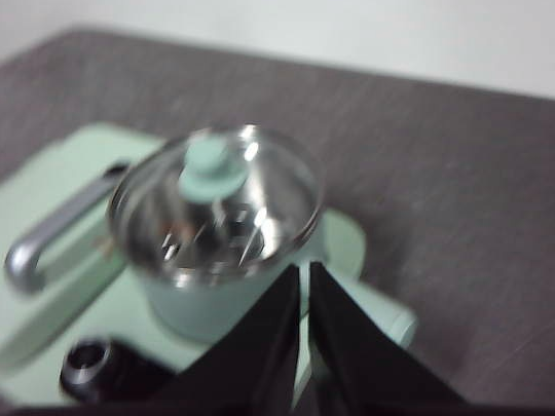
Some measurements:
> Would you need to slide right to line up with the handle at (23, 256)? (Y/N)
N
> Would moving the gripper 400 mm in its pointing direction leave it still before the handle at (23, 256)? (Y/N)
N
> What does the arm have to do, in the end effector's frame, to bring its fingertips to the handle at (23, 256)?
left: 203 mm, down: 110 mm and forward: 188 mm
